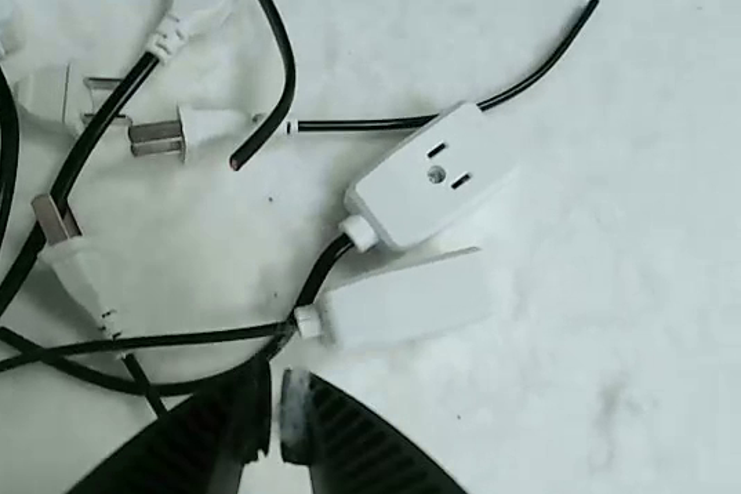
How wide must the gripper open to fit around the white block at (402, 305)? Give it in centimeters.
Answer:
2.3 centimeters
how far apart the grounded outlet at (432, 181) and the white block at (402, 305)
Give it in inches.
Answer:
1.6 inches
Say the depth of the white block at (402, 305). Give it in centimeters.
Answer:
18.8 centimeters
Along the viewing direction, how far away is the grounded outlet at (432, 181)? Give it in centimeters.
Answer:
19.6 centimeters
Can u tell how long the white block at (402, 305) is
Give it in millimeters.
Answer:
60 millimeters
